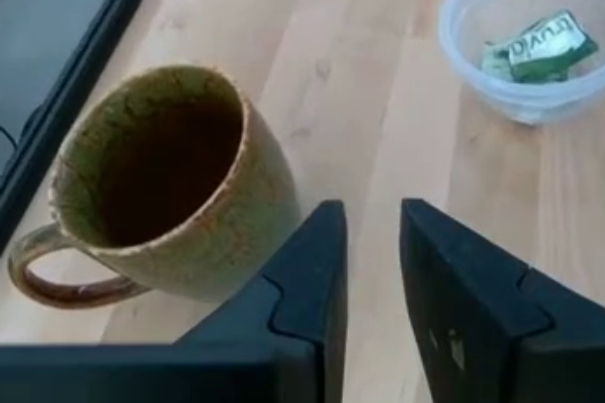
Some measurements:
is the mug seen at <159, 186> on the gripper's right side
no

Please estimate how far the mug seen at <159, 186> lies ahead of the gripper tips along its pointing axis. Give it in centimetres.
17.9 cm

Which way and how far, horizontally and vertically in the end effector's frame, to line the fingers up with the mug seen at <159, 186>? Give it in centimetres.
9.7 cm to the left, 8.4 cm down

